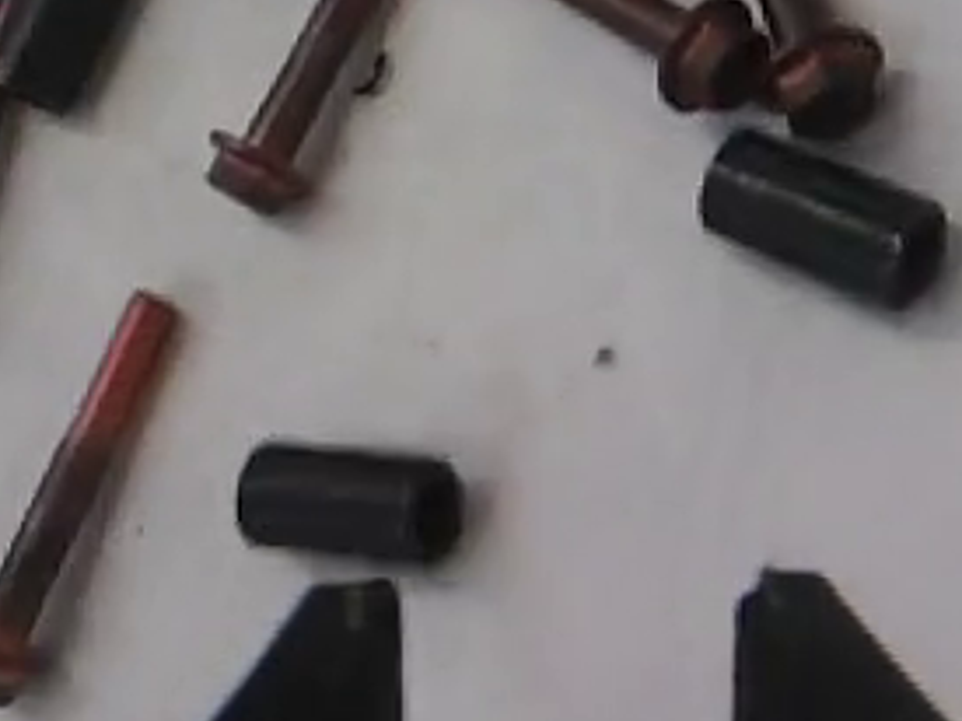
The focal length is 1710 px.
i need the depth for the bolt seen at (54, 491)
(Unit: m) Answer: 0.322 m
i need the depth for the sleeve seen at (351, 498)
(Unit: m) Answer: 0.287 m
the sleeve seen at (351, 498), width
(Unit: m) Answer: 0.019 m
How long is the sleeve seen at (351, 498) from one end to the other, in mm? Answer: 40 mm
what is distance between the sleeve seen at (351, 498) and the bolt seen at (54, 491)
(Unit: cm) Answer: 6.9 cm
